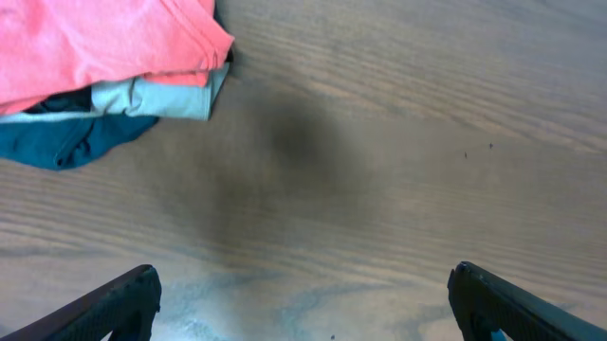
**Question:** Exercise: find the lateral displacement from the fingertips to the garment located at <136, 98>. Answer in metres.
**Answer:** From here, 0.139 metres left.

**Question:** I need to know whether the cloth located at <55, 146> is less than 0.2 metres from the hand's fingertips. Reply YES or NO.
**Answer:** NO

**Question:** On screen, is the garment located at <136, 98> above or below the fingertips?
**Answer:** In the image, the garment located at <136, 98> is above the fingertips.

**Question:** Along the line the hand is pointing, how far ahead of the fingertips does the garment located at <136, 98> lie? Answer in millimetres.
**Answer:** Roughly 181 millimetres ahead of the tips.

